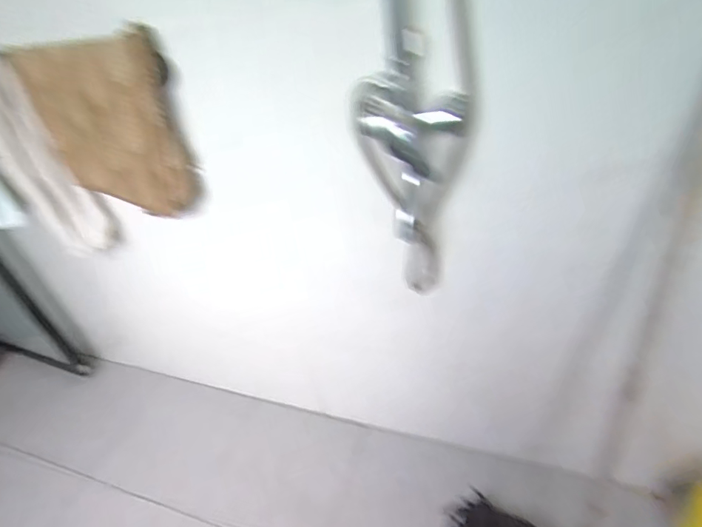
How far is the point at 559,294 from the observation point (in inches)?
35.62

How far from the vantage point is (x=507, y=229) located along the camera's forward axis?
94.8 cm

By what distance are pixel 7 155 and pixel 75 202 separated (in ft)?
0.521

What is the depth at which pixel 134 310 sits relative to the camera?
5.175ft

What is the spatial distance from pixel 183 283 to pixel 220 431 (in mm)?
501

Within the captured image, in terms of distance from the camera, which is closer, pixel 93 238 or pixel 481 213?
pixel 481 213

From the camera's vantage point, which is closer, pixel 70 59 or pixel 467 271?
pixel 70 59

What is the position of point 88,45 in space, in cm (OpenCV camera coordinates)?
(-45.0, -37.4, 77.4)

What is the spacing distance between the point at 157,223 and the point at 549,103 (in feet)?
3.748

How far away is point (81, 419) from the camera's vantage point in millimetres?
1629

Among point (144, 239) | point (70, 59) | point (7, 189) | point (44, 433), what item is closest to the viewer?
point (70, 59)

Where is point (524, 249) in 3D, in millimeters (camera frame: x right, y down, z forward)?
(358, -28, 933)

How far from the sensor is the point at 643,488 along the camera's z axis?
1078mm

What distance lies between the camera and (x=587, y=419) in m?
0.989

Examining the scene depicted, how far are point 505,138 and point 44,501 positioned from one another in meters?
1.609

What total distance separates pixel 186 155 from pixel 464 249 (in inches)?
25.41

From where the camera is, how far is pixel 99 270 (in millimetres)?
1480

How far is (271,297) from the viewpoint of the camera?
1.478 m

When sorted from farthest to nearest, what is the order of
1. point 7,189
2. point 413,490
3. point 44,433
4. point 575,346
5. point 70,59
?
1. point 44,433
2. point 413,490
3. point 7,189
4. point 575,346
5. point 70,59

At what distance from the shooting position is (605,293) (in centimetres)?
80.4

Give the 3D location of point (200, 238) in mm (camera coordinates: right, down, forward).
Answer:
(-483, -80, 1447)

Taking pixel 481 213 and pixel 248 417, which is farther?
pixel 248 417

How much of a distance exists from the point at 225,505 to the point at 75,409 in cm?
78.3
